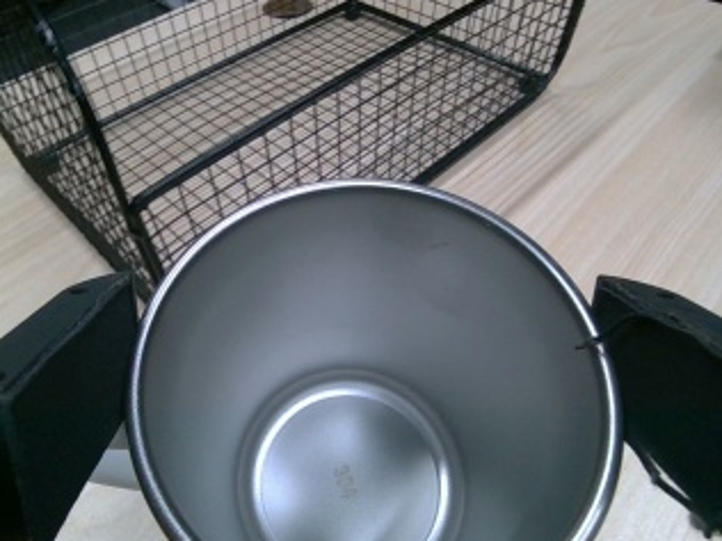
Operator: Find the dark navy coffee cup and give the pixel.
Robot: not found
Operator: Which one is farther, camera-wise: point (677, 144) or the cup at pixel (373, 375)?
Robot: point (677, 144)
Operator: Point (714, 220) from point (129, 206), distance? No need to be exact. Say it as you would aloud.
Robot: three hundred eleven millimetres
